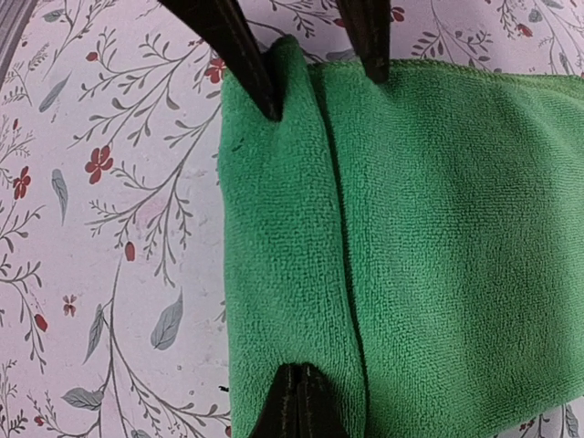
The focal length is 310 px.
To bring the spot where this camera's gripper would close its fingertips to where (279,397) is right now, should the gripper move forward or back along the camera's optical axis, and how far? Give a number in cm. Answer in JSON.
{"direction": "back", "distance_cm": 2.3}

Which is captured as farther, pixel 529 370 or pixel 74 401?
pixel 74 401

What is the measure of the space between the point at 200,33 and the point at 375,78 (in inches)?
2.30

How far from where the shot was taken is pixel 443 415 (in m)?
0.080

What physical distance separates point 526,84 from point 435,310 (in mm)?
115

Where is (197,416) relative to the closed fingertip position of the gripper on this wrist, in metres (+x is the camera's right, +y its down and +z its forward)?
(-0.041, 0.029, 0.012)

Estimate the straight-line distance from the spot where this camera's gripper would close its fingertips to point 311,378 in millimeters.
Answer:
16

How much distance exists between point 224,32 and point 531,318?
0.142m

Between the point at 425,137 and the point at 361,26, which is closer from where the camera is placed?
the point at 361,26

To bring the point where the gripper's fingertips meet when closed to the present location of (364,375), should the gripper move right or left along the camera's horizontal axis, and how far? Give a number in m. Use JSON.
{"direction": "right", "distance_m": 0.021}

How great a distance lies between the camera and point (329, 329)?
0.089 m

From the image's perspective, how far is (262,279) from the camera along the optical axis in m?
0.095

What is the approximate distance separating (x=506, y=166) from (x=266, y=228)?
0.311 feet

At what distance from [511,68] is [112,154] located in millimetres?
211

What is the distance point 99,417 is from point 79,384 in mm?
18

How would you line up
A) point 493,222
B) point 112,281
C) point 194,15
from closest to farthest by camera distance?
point 194,15
point 493,222
point 112,281

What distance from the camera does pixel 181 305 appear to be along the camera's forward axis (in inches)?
4.51

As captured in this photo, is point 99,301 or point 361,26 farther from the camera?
point 99,301

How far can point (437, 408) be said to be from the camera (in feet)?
0.266

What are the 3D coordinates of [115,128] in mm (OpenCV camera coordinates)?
(-88, -44, 132)

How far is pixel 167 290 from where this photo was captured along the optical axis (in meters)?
0.116

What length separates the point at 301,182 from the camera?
3.94 inches

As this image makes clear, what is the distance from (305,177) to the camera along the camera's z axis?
0.100 meters

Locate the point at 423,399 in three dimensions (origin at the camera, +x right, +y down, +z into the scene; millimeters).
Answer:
(42, 59, 83)

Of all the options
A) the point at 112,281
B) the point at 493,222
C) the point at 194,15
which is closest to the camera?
the point at 194,15

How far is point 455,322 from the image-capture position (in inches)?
3.55

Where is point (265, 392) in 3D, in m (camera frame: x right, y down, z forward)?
(-0.009, 0.056, 0.089)
